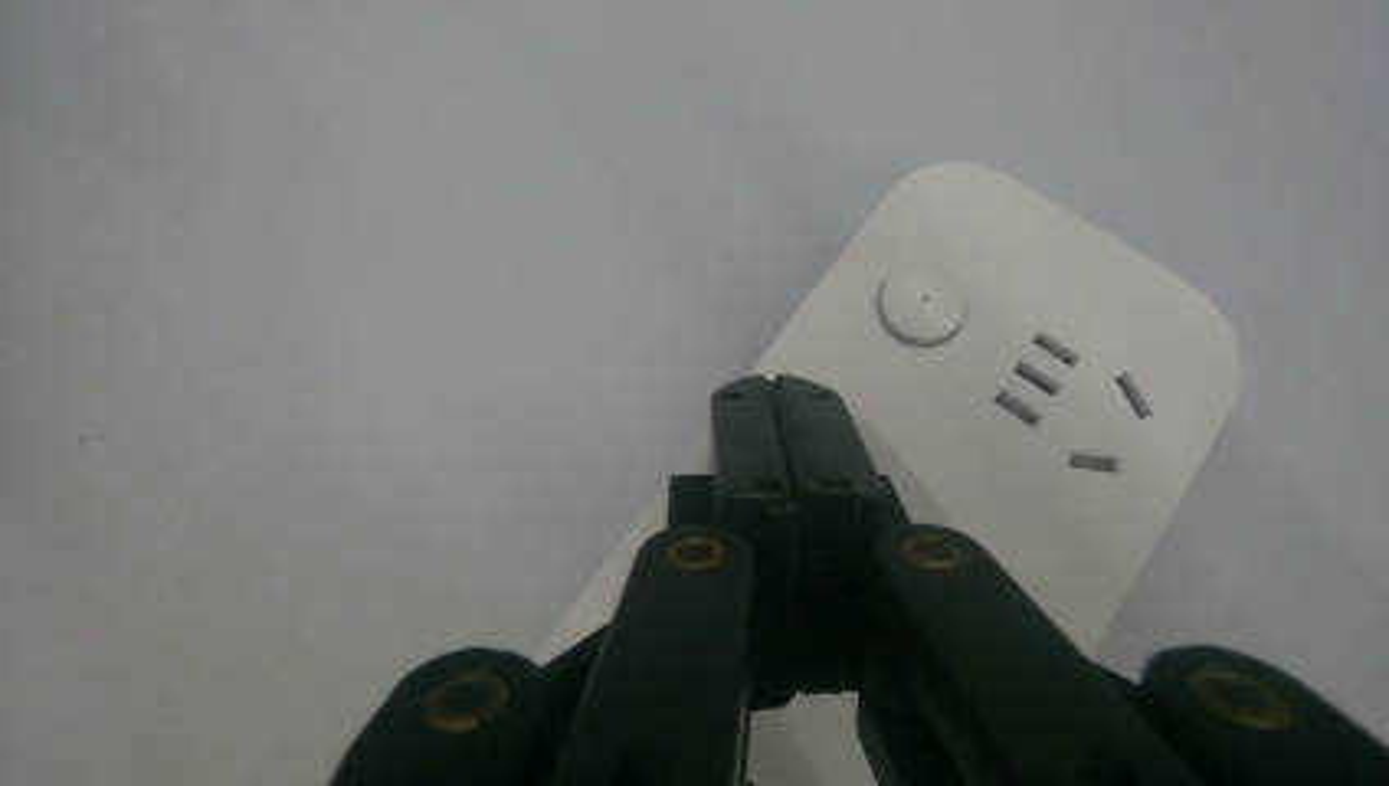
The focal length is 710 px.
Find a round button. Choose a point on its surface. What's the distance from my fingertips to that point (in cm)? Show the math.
Where the fingertips would meet: pixel (749, 434), depth ≈ 11.2 cm
Round button: pixel (922, 306), depth ≈ 12.0 cm
Ahead = object depth − fingertip depth = 12.0 − 11.2 = 0.8 cm
Right of the fingertips ≈ 3.0 cm
Down from the fingertips ≈ -2.1 cm
Straight-line distance = √(ahead² + right² + down²) = √(0.8² + 3.0² + (-2.1)²) = 3.7 cm
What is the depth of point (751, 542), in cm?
7.1
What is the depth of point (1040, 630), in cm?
5.7
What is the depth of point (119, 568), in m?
0.142
